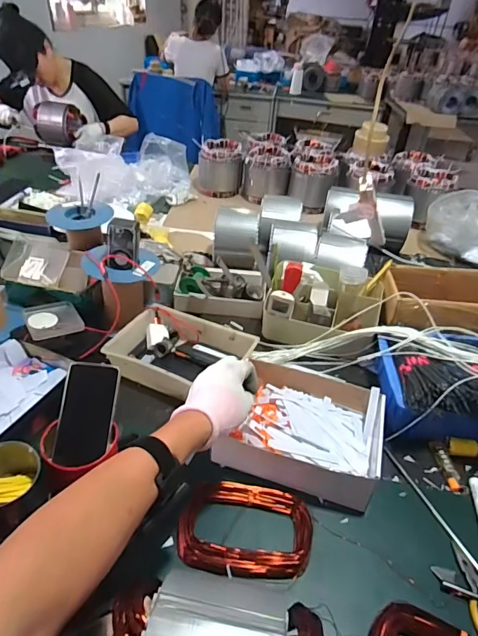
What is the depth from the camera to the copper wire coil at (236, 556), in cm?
55.6
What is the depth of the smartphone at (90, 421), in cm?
61.3
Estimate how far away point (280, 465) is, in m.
0.643
